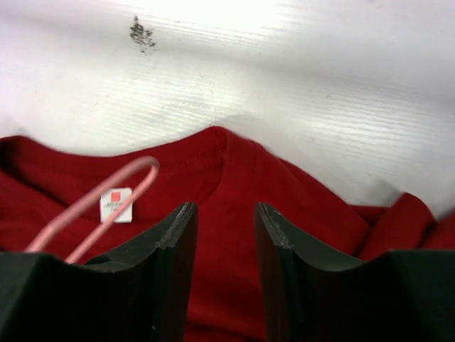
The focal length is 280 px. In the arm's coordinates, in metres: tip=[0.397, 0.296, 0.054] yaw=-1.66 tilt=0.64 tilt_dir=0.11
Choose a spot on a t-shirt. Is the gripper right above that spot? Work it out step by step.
T-shirt: at (215, 169)
Where the gripper would land: (233, 189)
Gap right in the image ≈ -0.013 m
Gap up in the image ≈ 0.011 m
Image right, in the arm's axes = (cos(yaw), sin(yaw)) = (cos(-1.66), sin(-1.66)) = (-0.089, -0.996)
Image up, in the arm's axes = (-sin(yaw), cos(yaw)) = (0.996, -0.089)
Move = gap right × image right + gap up × image up = -0.013 × (-0.089, -0.996) + 0.011 × (0.996, -0.089) = (0.012, 0.012) m
Goal = tip + move = (0.397, 0.296) + (0.012, 0.012) = (0.409, 0.308) m
Length of the move = √(0.012² + 0.012²) = 0.017 m
Lined up (within 0.02 m)? 0.017 < 0.02, so yes
